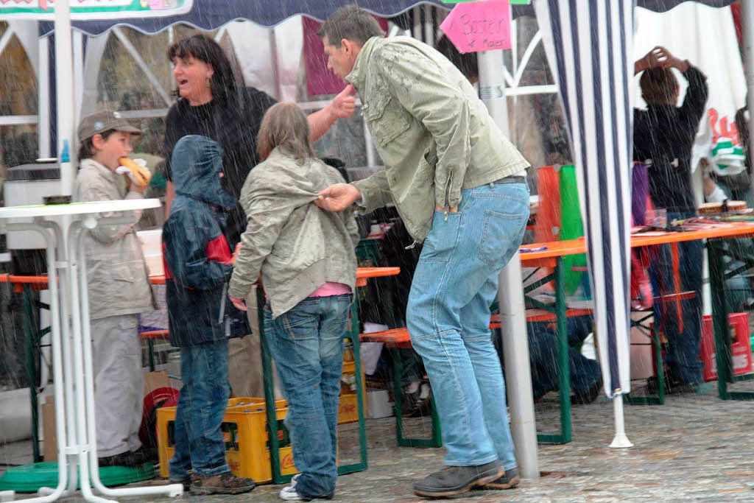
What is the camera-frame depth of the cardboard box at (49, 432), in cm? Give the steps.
Edge pixels: (47, 395), (50, 460)
Real size parallel to the image plane: about 36.3 cm
Size in pixels = sqrt((50 - 47)^2 + (460 - 395)^2) = 65 px
Focal length: about 2210 px
Depth = focal length * real size / size in pixels = 2210 * 36.3 / 65 = 1234.2 cm
